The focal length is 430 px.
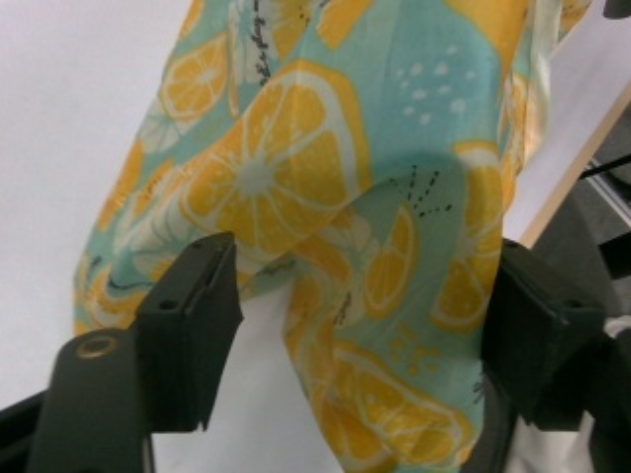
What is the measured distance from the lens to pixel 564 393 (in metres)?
0.074

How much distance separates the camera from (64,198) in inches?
10.54

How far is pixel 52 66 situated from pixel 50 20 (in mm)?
33

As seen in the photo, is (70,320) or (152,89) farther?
(152,89)

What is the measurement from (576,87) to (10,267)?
0.523 metres

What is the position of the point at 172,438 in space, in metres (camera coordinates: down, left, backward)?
(0.127, 0.090, -0.267)

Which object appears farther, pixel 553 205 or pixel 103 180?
pixel 553 205

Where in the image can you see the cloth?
(286, 168)

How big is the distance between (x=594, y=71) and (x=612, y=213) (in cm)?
114.9

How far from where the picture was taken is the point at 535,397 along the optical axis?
75mm

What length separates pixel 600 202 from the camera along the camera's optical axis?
138.5 cm

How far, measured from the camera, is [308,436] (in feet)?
0.966

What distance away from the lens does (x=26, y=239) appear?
25.7cm

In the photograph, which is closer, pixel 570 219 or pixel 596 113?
pixel 596 113

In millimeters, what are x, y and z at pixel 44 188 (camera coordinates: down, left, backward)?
(-30, 170, -265)

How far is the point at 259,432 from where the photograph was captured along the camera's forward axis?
284 millimetres

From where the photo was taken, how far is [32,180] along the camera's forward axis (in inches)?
10.37

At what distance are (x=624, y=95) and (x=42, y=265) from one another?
57.7 cm
